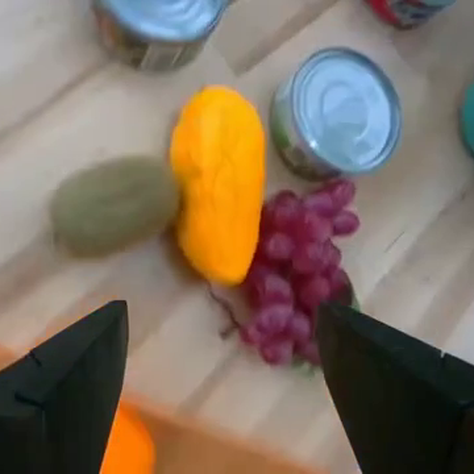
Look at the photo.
**Question:** To place a cup beside the orange mango on the side away from the kiwi, should it go left or right of the orange mango in the image? Answer in JSON.
**Answer:** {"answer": "right"}

**Question:** When swapping the kiwi and the orange mango, which object travels toward the right of the frame: the orange mango or the kiwi? Answer in JSON.
**Answer:** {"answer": "the kiwi"}

